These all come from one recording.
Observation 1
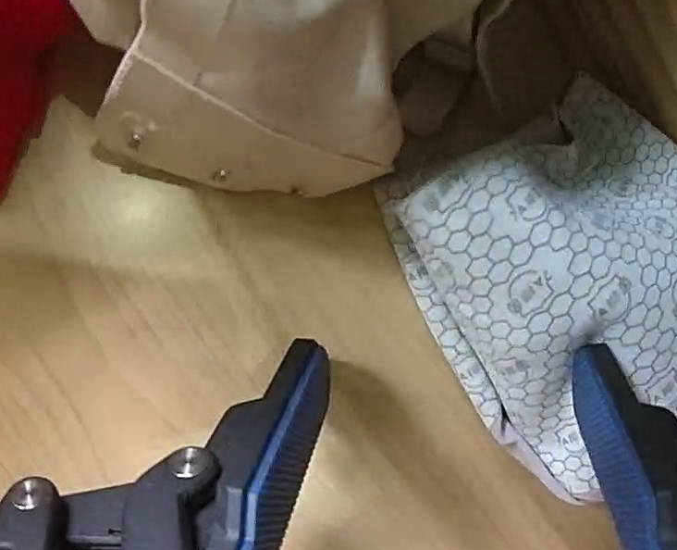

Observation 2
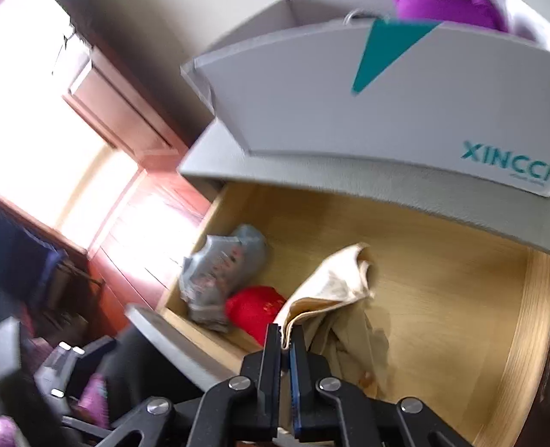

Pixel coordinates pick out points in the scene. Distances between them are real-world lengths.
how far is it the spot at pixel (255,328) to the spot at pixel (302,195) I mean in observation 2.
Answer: around 0.20 m
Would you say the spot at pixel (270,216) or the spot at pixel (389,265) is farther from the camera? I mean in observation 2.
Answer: the spot at pixel (270,216)
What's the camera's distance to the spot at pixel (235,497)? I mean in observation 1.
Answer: around 0.07 m
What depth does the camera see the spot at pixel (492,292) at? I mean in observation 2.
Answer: around 0.20 m
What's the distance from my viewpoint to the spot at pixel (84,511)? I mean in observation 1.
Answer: around 0.07 m
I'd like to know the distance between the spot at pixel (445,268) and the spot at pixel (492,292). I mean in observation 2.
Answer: around 0.06 m
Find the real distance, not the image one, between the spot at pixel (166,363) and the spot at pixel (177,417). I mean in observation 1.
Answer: around 0.01 m
